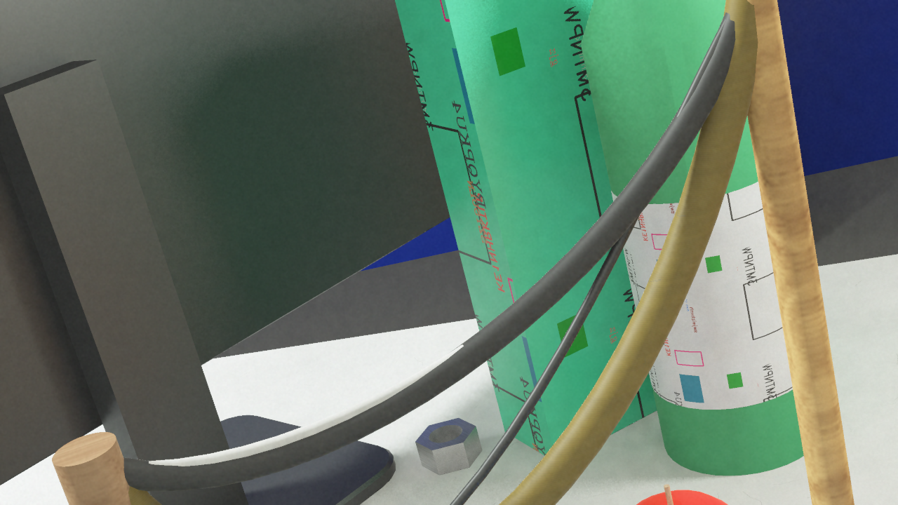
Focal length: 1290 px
How far into the scene is the nut at (448, 446), counting from the camera, in cm? Answer in JSON. -> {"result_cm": 75}
So how much further back is the surface at (282, 320) than the surface at (215, 475), then, in cm? Answer in JSON. -> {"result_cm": 261}
Please determine how far apart the nut at (448, 446) and the surface at (394, 238) are. Report lengths in cm. Answer in JSON. -> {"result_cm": 17}
Along the viewing direction, how far away is the surface at (703, 388), in cm? Answer in JSON. -> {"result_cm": 66}
Let me know the depth of the surface at (394, 238). Report lengths in cm. Answer in JSON. -> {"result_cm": 86}
the depth at the surface at (253, 326), in cm? Answer in JSON. -> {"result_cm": 78}
